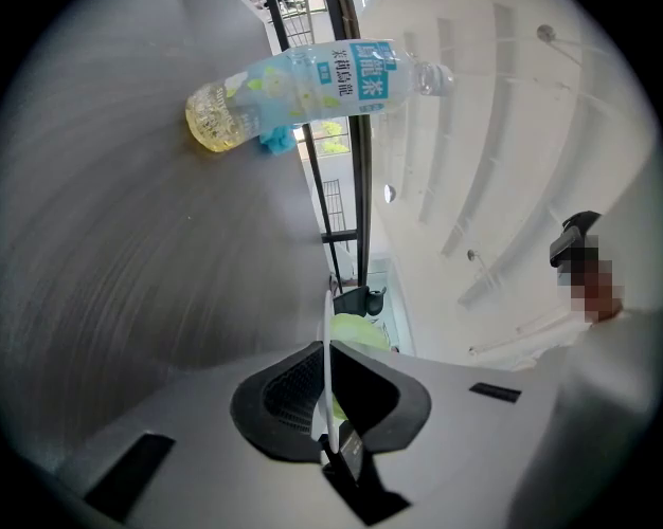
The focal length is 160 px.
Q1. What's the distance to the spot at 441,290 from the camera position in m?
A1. 3.32 m.

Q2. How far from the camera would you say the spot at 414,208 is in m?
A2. 4.36 m.

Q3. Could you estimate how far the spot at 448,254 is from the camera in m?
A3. 3.32 m.

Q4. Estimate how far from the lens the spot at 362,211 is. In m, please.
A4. 0.75 m.

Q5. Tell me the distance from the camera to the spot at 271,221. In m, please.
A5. 0.23 m.

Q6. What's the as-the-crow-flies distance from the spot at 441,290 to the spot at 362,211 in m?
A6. 3.64 m.

